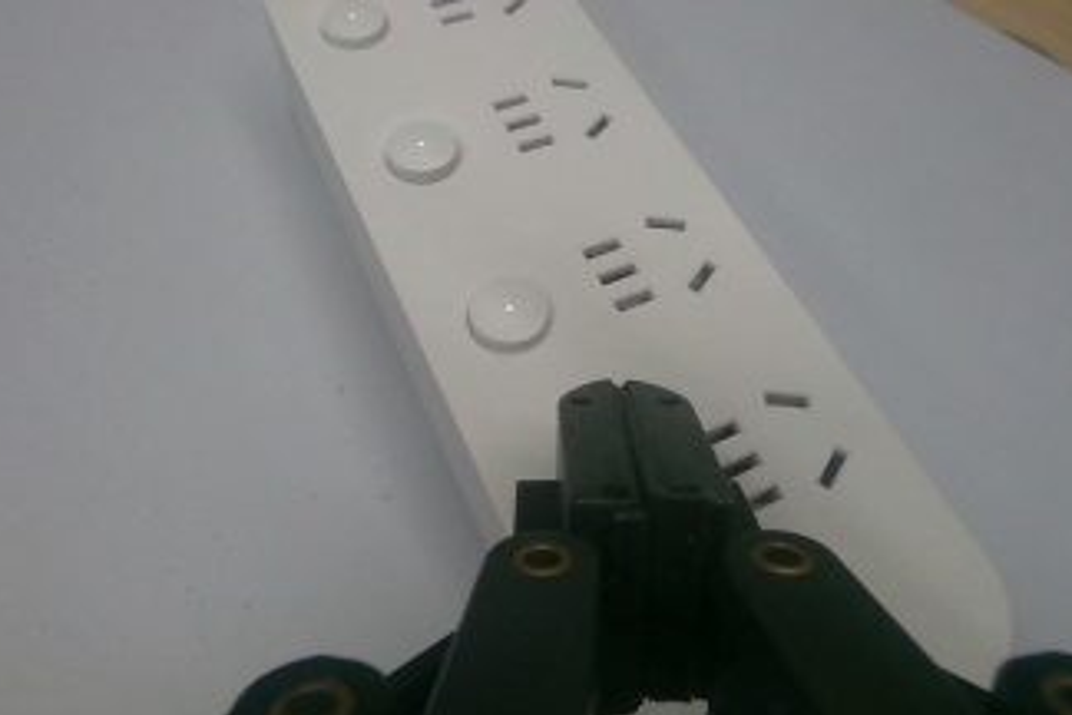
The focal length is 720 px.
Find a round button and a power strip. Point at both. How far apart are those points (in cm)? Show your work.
Round button: pixel (511, 309), depth ≈ 12.7 cm
Power strip: pixel (570, 269), depth ≈ 13.3 cm
Gap across the image ≈ 1.3 cm
Depth gap = 13.3 − 12.7 = 0.6 cm
Straight-line distance = √(gap across the image² + depth gap²) = √(1.3² + 0.6²) = 1.4 cm
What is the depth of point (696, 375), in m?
0.124
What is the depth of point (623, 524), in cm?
7.0
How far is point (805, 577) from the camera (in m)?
0.064
